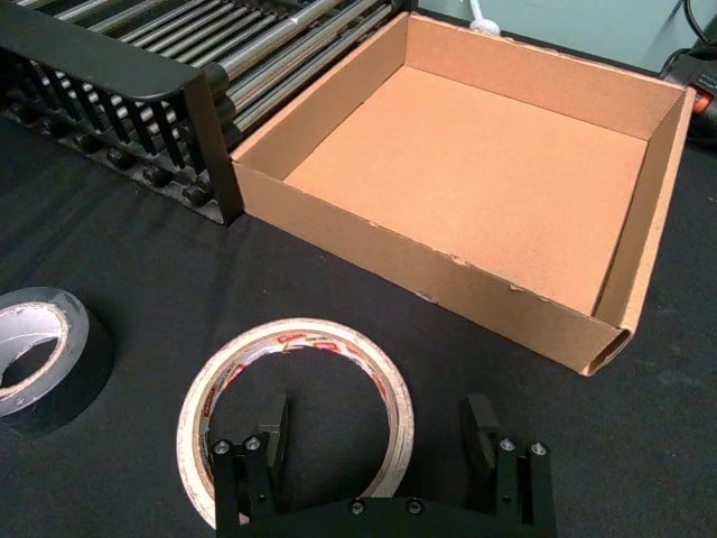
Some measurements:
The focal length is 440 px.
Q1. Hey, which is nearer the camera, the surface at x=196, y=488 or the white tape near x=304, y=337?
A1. surface at x=196, y=488

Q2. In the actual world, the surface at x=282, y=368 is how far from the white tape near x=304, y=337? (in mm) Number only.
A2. 17

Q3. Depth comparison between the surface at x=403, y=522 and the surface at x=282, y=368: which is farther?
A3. surface at x=282, y=368

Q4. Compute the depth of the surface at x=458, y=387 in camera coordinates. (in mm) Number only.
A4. 193

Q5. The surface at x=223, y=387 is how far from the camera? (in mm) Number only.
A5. 193

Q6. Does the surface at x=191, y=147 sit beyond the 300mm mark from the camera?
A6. no

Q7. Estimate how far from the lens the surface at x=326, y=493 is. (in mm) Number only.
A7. 168

